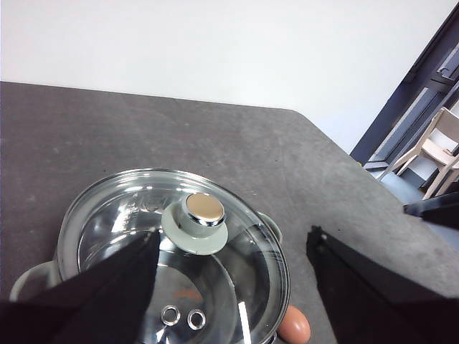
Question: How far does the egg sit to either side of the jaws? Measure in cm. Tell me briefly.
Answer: Maybe 7.9 cm right.

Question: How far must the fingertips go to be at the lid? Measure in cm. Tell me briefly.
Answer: Something like 29.1 cm.

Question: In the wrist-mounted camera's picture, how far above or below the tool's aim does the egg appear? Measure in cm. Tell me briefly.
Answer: Just 27.5 cm down.

